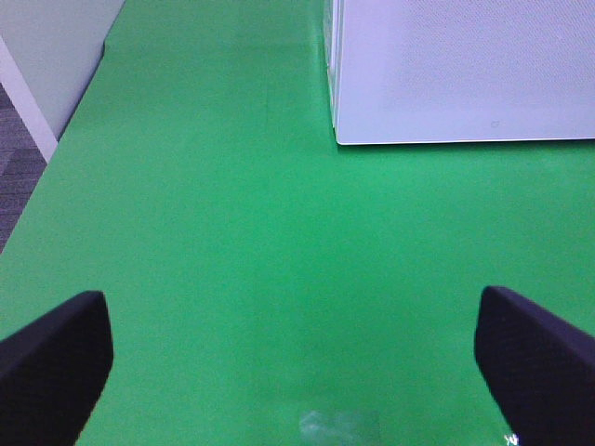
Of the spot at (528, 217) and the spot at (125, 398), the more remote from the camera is the spot at (528, 217).
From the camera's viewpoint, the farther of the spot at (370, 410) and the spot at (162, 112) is the spot at (162, 112).
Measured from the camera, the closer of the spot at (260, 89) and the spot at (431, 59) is the spot at (431, 59).
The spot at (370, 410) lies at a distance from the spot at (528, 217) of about 261 millimeters.
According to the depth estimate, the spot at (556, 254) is 442 millimeters from the camera.
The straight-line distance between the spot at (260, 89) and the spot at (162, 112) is 140 millimeters.
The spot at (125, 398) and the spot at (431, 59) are 416 millimeters apart.
